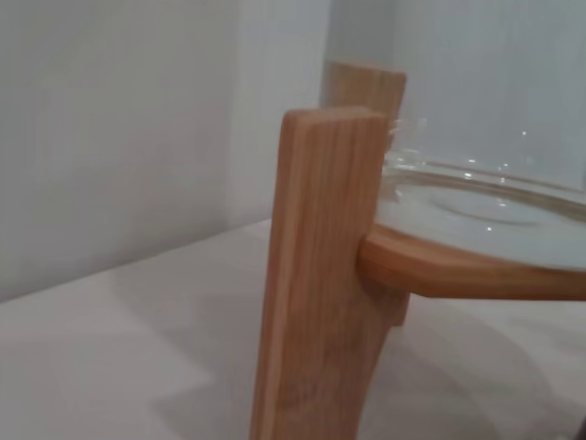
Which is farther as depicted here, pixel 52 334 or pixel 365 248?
pixel 52 334

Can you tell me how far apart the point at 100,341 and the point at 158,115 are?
14.7 centimetres

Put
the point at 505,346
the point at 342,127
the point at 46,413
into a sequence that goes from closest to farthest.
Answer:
the point at 342,127
the point at 46,413
the point at 505,346

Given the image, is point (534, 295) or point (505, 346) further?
point (505, 346)

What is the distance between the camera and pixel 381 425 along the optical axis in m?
0.286

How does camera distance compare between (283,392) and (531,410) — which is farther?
(531,410)

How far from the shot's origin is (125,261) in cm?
41.0

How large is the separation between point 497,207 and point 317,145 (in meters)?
0.099

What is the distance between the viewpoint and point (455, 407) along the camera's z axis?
30.4 centimetres

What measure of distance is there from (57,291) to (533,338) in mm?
269

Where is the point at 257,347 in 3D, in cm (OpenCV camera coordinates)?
(-1.8, 6.5, 32.8)

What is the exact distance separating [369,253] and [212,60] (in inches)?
9.59

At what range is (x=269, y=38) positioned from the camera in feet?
1.465

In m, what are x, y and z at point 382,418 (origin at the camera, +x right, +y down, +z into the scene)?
(0.040, 0.088, 0.290)

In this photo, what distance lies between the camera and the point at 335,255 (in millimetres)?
208

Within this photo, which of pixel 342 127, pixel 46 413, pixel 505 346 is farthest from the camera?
pixel 505 346

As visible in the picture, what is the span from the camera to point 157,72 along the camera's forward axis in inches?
15.08

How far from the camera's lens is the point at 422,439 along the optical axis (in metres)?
0.281

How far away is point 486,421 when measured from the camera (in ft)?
0.976

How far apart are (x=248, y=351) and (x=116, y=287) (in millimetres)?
92

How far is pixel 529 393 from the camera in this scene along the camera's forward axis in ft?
1.059

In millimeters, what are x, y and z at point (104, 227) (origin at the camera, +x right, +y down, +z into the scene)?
(-115, 5, 392)

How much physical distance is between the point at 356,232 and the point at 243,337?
0.143m
